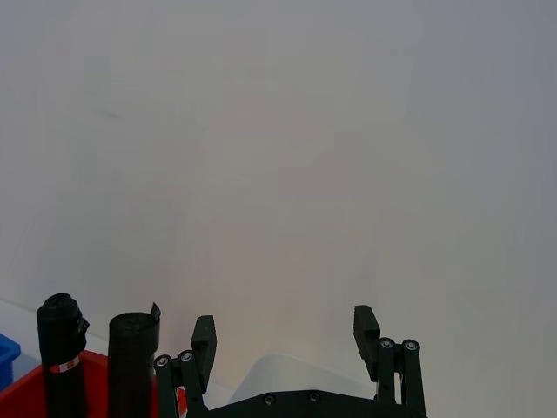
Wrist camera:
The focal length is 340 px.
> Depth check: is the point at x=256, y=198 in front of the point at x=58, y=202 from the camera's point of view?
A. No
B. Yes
B
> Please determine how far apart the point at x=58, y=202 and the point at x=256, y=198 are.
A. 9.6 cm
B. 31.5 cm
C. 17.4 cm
B
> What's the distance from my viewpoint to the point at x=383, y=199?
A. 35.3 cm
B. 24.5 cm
A
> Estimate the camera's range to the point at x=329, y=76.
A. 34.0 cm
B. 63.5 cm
A
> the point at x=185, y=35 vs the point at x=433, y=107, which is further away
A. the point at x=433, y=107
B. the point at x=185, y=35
B
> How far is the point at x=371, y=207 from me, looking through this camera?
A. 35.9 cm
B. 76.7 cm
A
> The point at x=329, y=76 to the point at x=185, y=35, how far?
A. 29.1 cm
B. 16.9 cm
B
